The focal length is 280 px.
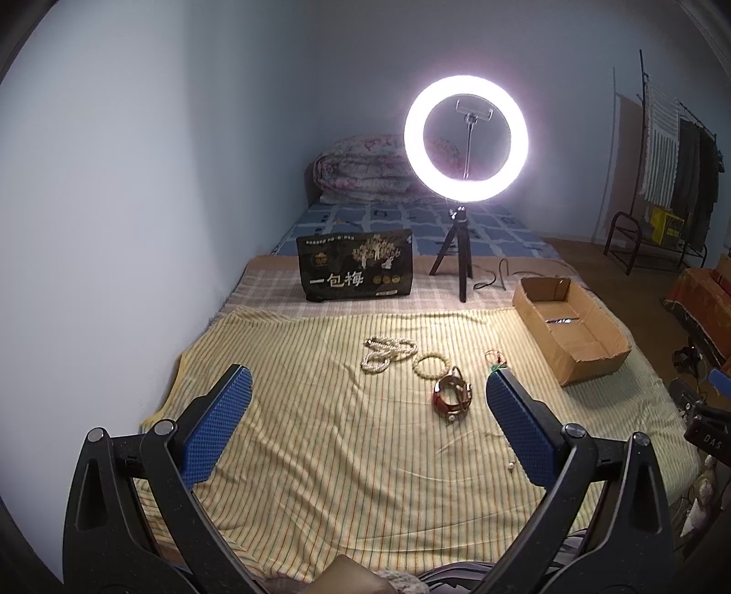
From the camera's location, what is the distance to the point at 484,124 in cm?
45.5

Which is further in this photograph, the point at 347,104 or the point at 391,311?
the point at 347,104

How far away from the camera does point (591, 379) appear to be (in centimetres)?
36.6

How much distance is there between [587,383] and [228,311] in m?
0.730

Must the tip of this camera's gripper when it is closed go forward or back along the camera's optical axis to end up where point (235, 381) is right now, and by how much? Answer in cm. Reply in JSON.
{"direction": "back", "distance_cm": 3.7}

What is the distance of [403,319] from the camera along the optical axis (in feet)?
1.793

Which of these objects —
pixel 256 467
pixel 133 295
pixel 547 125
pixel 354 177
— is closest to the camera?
pixel 256 467

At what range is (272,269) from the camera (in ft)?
2.384

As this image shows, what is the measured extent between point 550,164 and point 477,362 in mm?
1882

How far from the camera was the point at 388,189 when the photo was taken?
1270mm

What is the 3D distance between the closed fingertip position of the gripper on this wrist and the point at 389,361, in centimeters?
33.7

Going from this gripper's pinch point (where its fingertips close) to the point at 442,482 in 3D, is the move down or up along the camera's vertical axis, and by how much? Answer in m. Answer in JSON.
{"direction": "down", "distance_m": 0.201}

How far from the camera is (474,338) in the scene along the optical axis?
0.491 m

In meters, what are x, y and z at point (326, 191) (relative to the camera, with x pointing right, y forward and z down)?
(-0.187, 1.266, -0.459)

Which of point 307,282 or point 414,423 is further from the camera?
point 307,282

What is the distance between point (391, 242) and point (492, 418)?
38.0 cm

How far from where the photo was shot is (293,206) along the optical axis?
3.628ft

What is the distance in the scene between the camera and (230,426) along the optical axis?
8.6 centimetres

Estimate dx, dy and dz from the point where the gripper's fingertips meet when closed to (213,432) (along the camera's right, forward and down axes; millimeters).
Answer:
(-50, -57, 13)

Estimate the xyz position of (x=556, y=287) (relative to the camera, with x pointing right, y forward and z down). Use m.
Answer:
(0.447, 0.557, -0.002)

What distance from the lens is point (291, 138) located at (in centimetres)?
100.4

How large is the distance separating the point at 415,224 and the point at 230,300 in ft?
2.436

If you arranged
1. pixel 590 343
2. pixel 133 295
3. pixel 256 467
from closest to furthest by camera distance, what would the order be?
pixel 256 467
pixel 133 295
pixel 590 343

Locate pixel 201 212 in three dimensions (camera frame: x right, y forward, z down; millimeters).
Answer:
(-344, 499, -158)

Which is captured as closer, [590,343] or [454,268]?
[590,343]

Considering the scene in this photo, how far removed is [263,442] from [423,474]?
8.41 inches

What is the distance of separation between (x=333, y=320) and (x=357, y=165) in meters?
0.915
